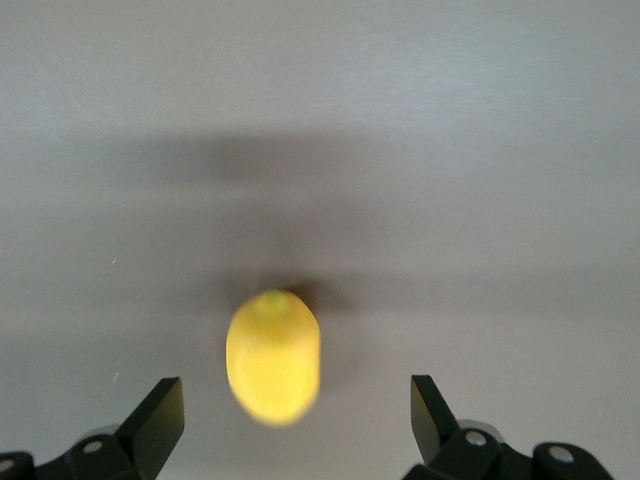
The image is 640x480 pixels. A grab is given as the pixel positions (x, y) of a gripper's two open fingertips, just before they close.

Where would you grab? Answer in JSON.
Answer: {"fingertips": [[222, 346], [336, 350]]}

